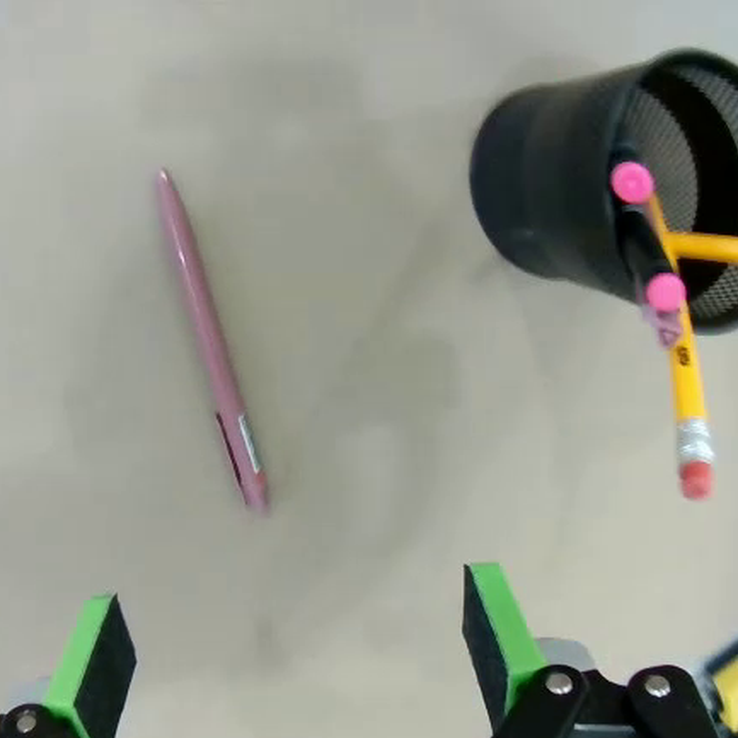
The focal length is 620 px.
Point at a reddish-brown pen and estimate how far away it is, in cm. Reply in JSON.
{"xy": [208, 341], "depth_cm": 23.6}
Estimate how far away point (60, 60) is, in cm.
19.8
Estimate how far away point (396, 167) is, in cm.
22.3
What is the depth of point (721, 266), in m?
0.16
